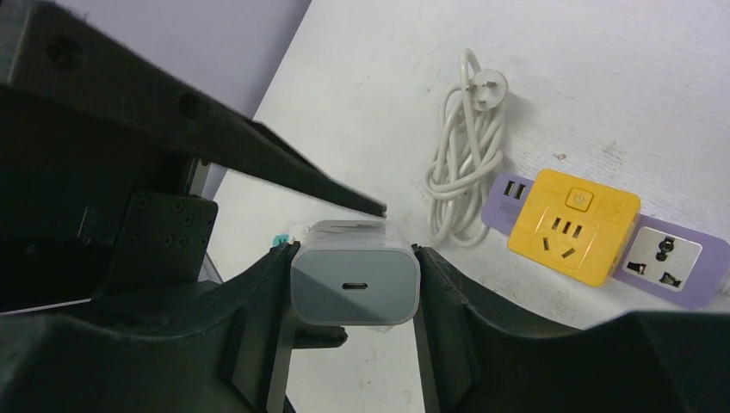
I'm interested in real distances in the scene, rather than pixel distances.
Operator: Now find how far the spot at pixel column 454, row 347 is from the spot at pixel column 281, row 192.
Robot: 49.8 cm.
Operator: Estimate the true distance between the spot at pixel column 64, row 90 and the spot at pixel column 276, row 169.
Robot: 6.0 cm.
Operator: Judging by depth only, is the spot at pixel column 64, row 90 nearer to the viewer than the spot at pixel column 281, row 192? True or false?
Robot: True.
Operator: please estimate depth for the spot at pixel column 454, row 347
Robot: 8.0 cm.
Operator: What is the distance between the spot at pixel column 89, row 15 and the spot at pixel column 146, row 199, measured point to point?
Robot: 45.9 cm.
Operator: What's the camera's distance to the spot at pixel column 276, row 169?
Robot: 12.9 cm.
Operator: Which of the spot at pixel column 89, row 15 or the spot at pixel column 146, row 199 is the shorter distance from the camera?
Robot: The spot at pixel column 146, row 199.
